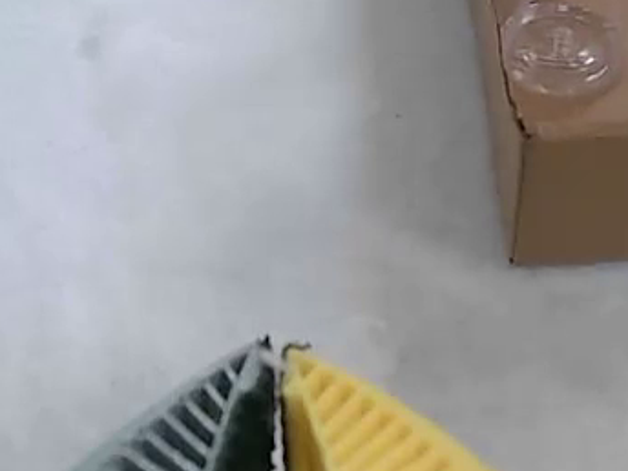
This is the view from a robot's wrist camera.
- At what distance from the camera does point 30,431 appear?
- 0.241 m.
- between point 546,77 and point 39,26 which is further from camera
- Point 39,26.
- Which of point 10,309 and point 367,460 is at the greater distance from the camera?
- Point 10,309.
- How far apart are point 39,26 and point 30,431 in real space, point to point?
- 0.169 m.
